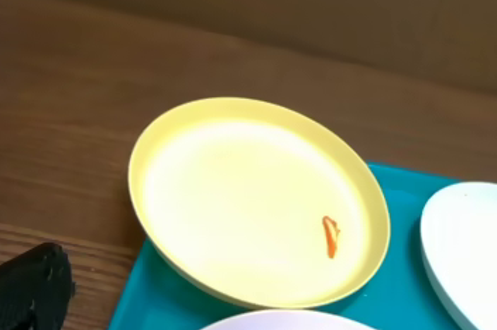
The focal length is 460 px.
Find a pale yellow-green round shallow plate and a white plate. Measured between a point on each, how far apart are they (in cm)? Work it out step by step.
Pale yellow-green round shallow plate: pixel (243, 171), depth ~ 35.2 cm
White plate: pixel (482, 217), depth ~ 36.1 cm
Difference across the image ~ 19.1 cm
Depth difference = 36.1 - 35.2 = 0.9 cm
Straight-line distance = sqrt(difference across the image**2 + depth difference**2) = sqrt(19.1**2 + 0.9**2) = 19.1 cm
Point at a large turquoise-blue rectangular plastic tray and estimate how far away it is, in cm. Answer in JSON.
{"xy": [165, 309], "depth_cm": 25.8}
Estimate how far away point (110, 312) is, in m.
0.250
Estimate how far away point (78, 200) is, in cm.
31.3
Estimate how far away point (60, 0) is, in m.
0.585
